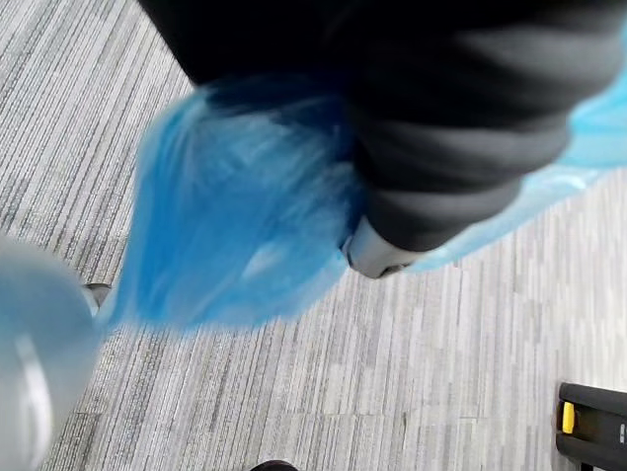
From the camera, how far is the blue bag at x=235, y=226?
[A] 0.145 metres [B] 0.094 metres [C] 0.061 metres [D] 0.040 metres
[B]
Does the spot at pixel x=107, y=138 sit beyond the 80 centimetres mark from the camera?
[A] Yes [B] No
[B]
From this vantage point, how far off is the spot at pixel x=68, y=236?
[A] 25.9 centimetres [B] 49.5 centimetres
[B]
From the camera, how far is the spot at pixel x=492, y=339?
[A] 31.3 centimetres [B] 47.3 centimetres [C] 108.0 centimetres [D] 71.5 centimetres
[C]
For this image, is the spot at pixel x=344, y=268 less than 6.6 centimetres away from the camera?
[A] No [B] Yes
[A]
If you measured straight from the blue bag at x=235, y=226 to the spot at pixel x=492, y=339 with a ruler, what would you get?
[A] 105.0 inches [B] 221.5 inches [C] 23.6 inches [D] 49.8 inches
[D]
